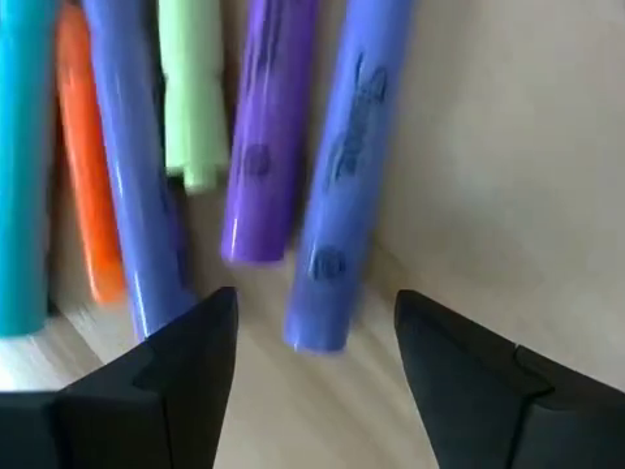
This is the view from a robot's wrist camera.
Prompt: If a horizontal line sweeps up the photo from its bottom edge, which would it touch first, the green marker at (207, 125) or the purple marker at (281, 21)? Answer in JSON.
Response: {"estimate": "the green marker"}

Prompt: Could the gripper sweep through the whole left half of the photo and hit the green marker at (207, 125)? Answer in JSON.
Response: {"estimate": "yes"}

